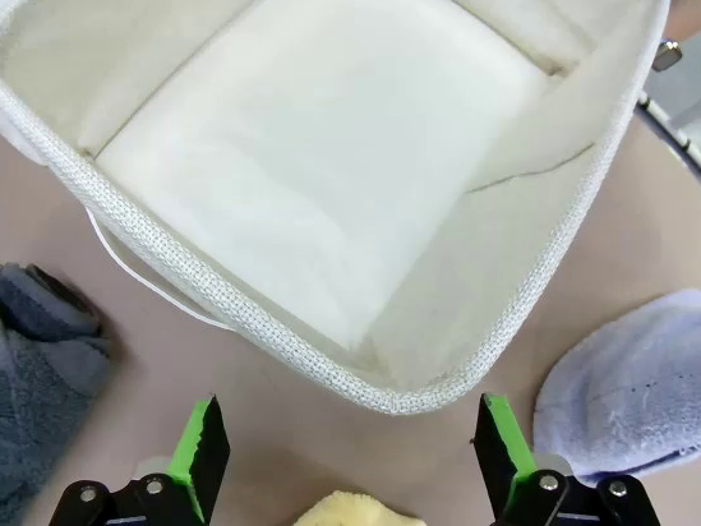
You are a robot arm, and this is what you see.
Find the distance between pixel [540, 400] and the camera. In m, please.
Approx. 0.245 meters.
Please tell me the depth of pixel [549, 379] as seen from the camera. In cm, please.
Approx. 24.7 centimeters.
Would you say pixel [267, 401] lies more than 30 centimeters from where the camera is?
No.
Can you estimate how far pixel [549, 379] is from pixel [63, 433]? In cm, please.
Approx. 29.1 centimeters.
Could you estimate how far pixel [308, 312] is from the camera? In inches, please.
Approx. 10.0 inches.
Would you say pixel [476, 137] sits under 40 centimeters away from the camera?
Yes.
